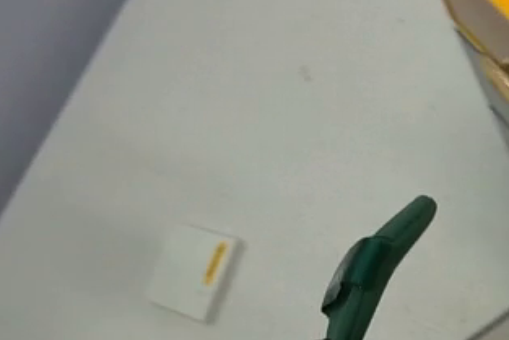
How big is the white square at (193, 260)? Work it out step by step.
Physical size ≈ 7.5 cm
Endpoints: (175, 310), (205, 229)
Size in the image = √((205 − 175)² + (310 − 229)²) = 86 px
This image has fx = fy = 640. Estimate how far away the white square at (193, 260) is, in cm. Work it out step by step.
Distance = focal length × physical size ÷ size in the image = 640 × 7.5 ÷ 86 = 55.8 cm
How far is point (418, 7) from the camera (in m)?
0.561
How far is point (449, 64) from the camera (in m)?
0.527
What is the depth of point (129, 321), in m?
0.583
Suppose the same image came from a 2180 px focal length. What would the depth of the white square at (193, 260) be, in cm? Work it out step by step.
Distance = focal length × physical size ÷ size in the image = 2180 × 7.5 ÷ 86 = 190.1 cm
